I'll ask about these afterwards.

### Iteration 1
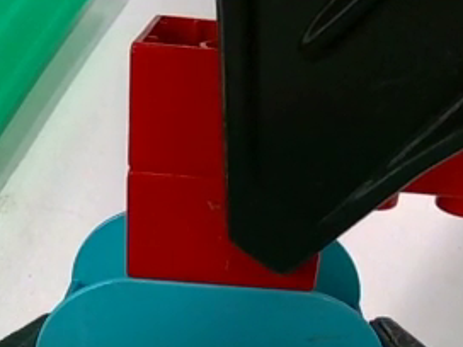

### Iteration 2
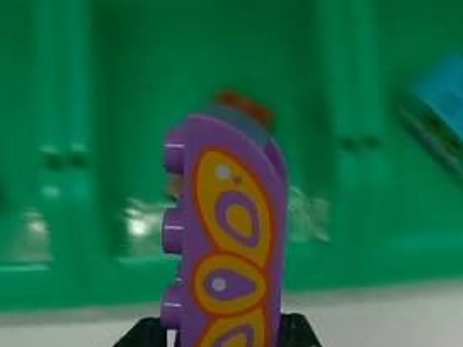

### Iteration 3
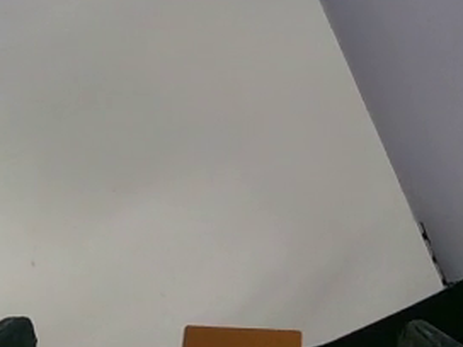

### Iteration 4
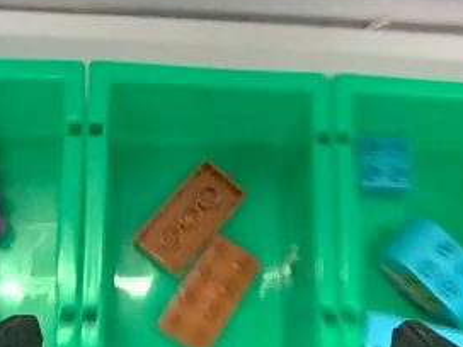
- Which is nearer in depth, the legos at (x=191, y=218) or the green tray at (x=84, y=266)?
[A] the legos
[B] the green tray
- [B] the green tray
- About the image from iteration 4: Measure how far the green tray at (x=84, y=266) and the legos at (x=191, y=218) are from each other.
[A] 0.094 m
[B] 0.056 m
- [A] 0.094 m
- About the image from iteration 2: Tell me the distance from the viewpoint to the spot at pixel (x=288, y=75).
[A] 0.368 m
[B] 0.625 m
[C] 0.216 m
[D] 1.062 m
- [A] 0.368 m
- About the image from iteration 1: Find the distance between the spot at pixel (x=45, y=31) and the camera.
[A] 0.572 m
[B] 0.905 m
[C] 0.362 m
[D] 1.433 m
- [C] 0.362 m
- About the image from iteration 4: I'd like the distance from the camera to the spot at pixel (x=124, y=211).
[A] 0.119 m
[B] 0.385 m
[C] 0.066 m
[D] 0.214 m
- [B] 0.385 m
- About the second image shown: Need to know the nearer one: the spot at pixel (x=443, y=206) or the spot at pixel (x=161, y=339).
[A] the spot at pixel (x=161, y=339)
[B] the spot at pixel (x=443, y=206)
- [A] the spot at pixel (x=161, y=339)
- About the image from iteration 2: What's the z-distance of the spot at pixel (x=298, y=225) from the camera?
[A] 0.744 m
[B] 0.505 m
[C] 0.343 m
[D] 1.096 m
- [C] 0.343 m
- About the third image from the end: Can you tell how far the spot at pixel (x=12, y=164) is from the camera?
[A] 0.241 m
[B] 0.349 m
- [B] 0.349 m
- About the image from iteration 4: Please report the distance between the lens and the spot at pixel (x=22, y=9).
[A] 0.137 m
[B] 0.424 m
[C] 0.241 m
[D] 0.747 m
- [B] 0.424 m
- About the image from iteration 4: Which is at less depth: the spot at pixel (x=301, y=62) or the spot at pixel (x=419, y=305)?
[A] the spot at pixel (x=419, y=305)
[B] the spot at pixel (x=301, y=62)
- [A] the spot at pixel (x=419, y=305)
